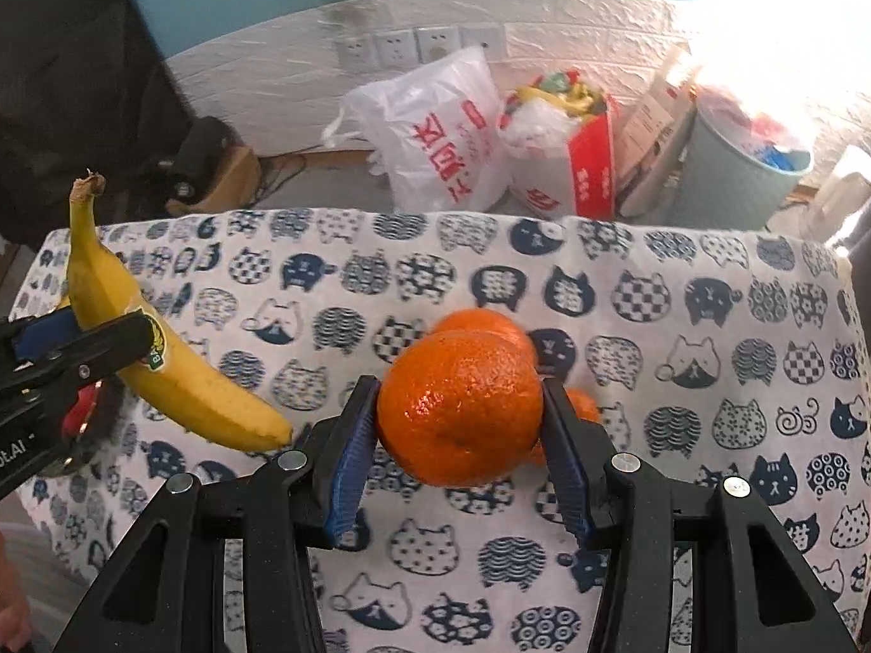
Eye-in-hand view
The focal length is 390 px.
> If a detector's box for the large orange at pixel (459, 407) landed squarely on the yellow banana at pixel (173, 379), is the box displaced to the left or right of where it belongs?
left
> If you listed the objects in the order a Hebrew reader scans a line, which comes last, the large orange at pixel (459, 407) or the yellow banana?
the yellow banana
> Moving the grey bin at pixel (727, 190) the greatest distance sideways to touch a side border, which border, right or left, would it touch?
left
